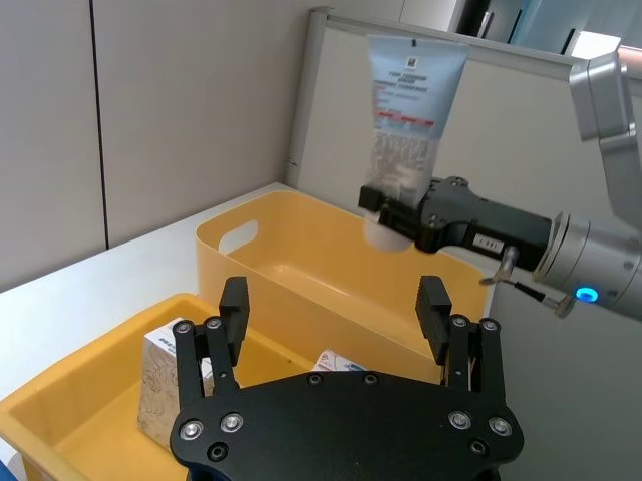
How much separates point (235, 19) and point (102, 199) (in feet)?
1.008

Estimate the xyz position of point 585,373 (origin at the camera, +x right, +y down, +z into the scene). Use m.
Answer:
(0.461, 0.231, 0.681)

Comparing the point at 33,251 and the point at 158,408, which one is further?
the point at 33,251

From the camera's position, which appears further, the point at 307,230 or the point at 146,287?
the point at 307,230

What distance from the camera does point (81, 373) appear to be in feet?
0.959

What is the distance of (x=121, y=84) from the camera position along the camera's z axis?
435 mm

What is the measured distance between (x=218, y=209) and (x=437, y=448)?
0.640m

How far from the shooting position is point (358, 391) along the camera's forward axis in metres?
0.120

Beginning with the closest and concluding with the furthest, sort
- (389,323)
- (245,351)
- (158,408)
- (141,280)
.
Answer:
(158,408), (245,351), (141,280), (389,323)

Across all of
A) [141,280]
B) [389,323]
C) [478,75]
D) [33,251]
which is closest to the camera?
[33,251]

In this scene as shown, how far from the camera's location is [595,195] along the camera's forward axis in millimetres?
597

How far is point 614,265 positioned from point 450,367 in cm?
20.2

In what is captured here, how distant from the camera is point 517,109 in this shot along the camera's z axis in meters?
0.604

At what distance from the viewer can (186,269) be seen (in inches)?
21.09

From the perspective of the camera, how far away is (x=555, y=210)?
0.631m

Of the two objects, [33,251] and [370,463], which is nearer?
[370,463]

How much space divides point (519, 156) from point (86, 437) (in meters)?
0.660

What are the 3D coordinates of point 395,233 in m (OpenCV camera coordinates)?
(0.060, -0.006, 0.317)

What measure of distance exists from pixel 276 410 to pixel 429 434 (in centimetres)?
4.3

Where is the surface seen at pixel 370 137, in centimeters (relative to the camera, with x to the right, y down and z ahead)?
(9.2, -19.1, 73.0)

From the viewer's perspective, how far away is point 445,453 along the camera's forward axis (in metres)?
0.101

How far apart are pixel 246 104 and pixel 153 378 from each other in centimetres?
49.2

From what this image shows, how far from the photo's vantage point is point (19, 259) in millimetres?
416
